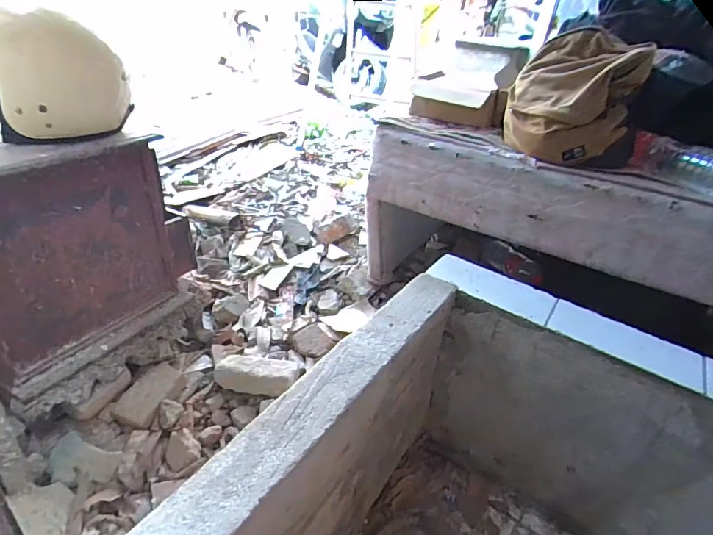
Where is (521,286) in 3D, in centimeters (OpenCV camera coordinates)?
(41.4, 4.9, 110.5)

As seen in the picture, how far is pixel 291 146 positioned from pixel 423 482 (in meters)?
2.049

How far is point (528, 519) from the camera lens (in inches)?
45.91

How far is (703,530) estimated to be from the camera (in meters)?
1.024

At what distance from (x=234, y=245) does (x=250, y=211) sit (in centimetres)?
28.8

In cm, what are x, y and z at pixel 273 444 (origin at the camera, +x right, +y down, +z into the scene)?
(-11.8, 25.3, 63.1)

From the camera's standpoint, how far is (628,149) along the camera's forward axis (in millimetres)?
1073

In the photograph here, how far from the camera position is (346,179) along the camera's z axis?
2.280m

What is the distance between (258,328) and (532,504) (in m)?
0.915

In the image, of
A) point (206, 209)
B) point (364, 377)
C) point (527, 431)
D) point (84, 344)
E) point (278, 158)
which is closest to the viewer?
point (364, 377)

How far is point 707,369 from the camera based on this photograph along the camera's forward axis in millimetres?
919

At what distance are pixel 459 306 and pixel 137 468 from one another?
0.797 meters

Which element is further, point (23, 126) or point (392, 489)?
point (392, 489)

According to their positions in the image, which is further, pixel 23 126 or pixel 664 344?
pixel 664 344

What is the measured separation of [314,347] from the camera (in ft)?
4.235

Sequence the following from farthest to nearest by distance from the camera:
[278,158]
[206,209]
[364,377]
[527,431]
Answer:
[278,158] → [206,209] → [527,431] → [364,377]

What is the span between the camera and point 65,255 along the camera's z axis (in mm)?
916

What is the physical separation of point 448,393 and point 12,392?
0.987 meters

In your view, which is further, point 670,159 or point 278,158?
point 278,158

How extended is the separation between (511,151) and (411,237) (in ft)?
2.420

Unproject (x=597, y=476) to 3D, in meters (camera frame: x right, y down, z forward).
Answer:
(0.604, 0.525, 1.106)

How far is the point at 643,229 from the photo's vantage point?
94.8 cm

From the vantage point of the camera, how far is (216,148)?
2.527 metres
